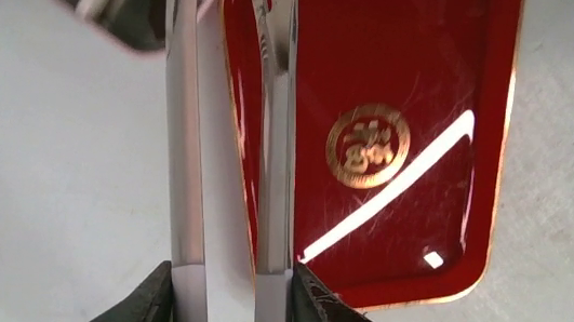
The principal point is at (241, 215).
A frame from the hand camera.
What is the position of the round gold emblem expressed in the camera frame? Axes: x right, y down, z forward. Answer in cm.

8.4, -5.4, 30.1

